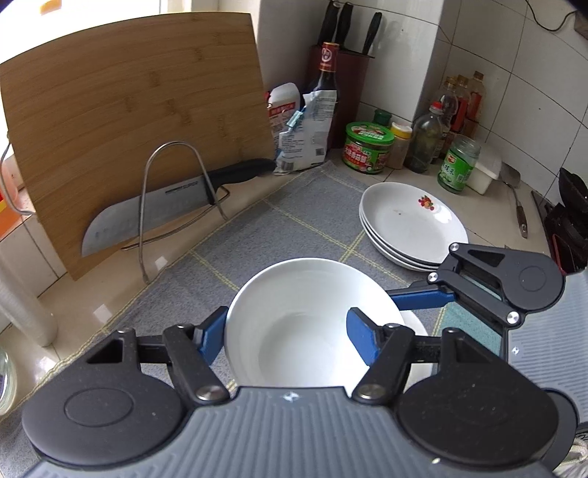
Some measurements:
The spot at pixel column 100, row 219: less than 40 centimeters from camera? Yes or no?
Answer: yes
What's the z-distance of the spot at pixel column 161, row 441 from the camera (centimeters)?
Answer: 4.1 centimeters
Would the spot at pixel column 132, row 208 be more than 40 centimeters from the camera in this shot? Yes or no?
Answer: no
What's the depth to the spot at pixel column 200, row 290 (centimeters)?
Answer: 30.6 centimeters
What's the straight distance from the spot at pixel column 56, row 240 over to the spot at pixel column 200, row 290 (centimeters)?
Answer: 17.8 centimeters
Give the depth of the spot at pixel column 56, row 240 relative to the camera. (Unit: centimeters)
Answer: 20.0 centimeters
